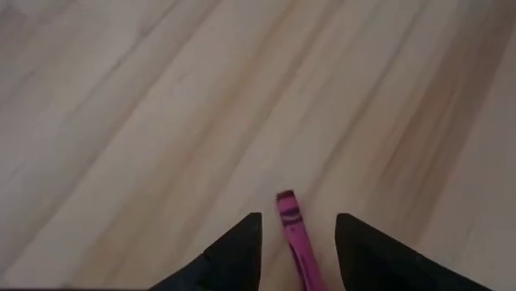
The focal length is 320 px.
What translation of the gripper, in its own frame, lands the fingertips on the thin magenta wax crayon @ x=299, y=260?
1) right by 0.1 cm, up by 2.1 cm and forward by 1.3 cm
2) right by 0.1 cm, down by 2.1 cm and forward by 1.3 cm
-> 2)
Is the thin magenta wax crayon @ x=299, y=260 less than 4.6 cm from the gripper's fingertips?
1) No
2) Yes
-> 2)
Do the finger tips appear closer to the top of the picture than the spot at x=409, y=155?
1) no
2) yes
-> 1)
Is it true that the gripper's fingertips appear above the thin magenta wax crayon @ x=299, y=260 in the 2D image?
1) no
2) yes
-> 2)
